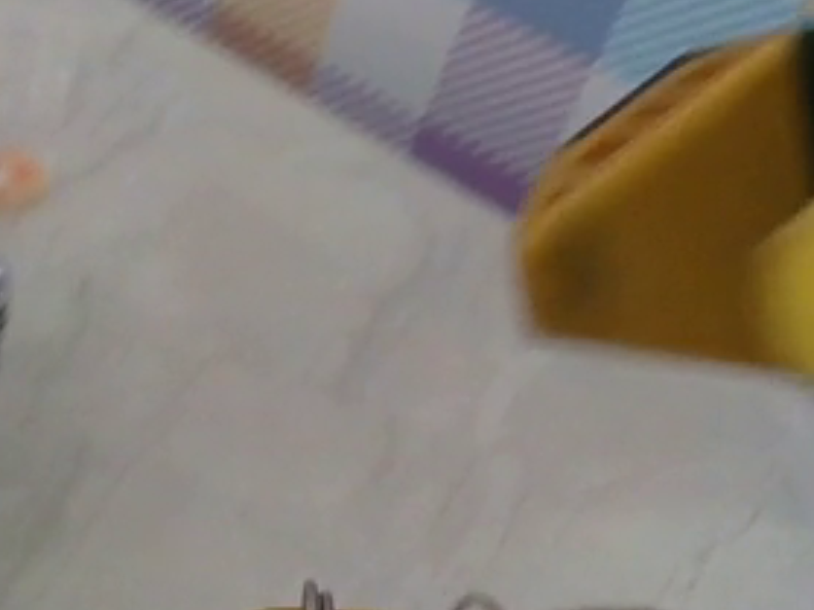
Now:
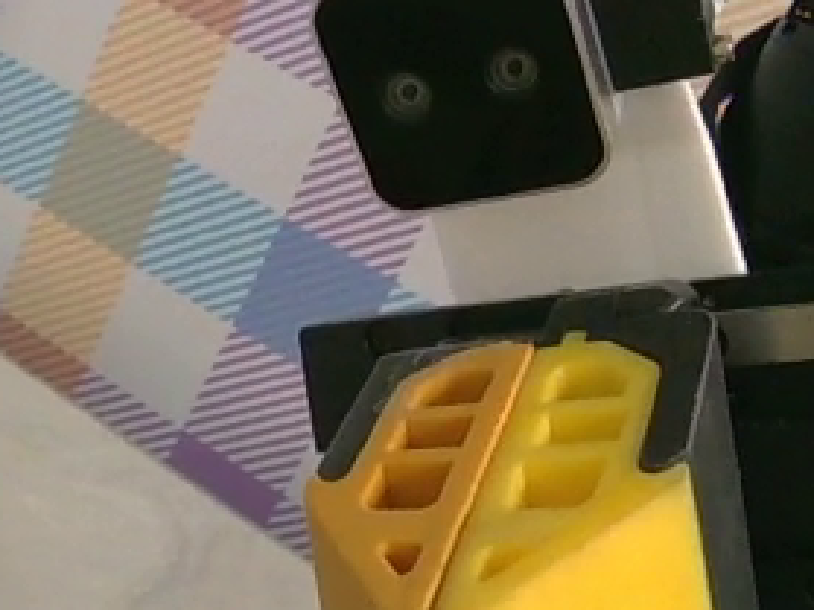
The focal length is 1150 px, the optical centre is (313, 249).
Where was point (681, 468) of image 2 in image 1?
moved
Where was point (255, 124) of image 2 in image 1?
out of view
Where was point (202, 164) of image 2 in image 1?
out of view
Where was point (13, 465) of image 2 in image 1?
[245, 164]
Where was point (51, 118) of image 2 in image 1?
out of view
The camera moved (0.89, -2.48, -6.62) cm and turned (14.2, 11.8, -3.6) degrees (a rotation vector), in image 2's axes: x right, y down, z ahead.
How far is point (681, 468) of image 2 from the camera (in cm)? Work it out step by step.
In image 1: it moved, so can't triangulate
Depth ≈ 13.1 cm
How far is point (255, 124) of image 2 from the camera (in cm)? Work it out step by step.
In image 1: out of view, so can't triangulate
Depth ≈ 78.2 cm
